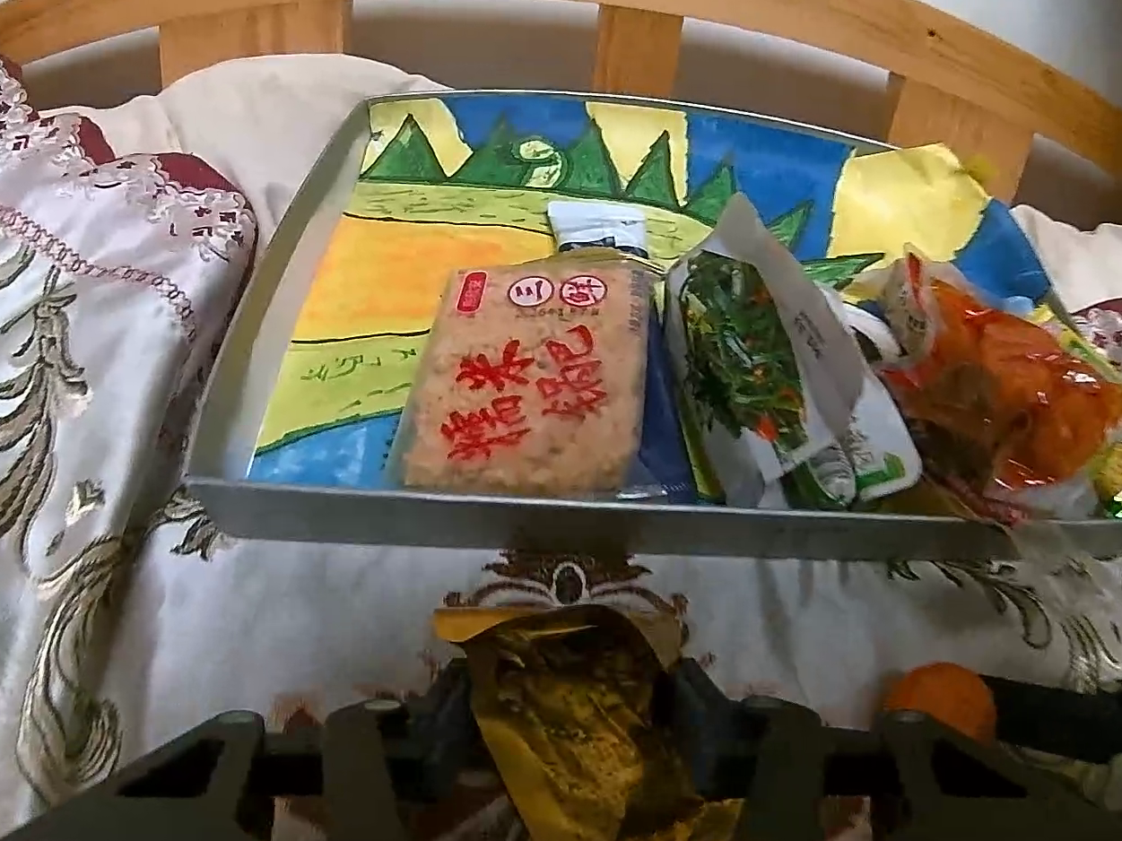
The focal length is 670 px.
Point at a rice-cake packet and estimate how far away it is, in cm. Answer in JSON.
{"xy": [531, 395], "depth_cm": 20.1}
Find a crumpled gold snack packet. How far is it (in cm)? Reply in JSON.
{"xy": [568, 691], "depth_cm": 14.2}
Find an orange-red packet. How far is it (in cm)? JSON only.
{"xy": [1007, 405], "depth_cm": 16.7}
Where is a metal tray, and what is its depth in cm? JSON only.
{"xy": [657, 526], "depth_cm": 18.5}
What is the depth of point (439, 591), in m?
0.187
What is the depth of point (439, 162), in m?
0.307
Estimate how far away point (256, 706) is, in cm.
15.2
